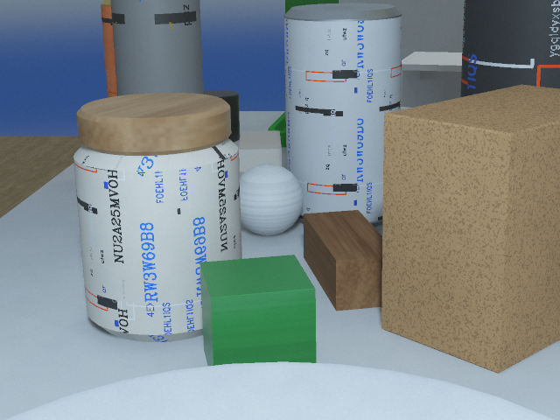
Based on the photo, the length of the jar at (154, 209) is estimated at 0.11 metres.
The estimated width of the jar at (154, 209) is 0.07 metres.
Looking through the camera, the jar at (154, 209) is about 0.36 metres away.
